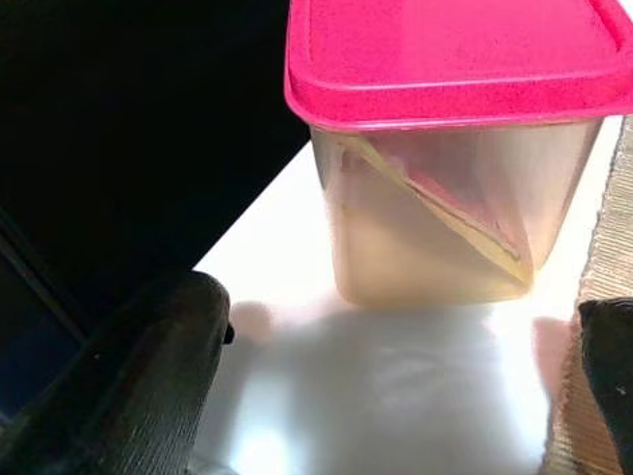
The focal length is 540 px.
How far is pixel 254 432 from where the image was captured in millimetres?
117

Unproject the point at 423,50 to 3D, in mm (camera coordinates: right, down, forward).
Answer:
(19, -34, 97)

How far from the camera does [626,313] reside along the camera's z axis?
3.30 inches

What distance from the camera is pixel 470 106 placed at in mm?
90

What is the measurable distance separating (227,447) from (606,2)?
11.9cm

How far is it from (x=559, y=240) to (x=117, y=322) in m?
0.11

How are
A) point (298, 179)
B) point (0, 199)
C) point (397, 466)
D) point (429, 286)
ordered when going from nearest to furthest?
point (397, 466), point (429, 286), point (298, 179), point (0, 199)

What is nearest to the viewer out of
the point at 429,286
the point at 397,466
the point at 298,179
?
the point at 397,466

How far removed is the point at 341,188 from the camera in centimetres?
11.3

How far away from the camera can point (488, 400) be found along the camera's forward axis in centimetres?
11.3

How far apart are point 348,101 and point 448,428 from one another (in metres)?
0.07

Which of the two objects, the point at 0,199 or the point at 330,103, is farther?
the point at 0,199

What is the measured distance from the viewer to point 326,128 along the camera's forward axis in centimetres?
9.3

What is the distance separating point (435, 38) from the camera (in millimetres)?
99

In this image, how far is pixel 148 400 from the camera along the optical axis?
67 millimetres

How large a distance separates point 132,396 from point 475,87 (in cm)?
6.9

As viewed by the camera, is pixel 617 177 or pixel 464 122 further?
pixel 617 177

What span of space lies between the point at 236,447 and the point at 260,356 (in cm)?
2.2

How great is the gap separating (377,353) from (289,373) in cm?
2.1

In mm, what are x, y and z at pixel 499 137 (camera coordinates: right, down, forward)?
(36, -20, 104)

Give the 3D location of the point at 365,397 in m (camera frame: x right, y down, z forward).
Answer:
(0.011, 0.036, 0.119)

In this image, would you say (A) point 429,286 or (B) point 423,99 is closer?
(B) point 423,99

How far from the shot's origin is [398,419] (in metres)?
0.11
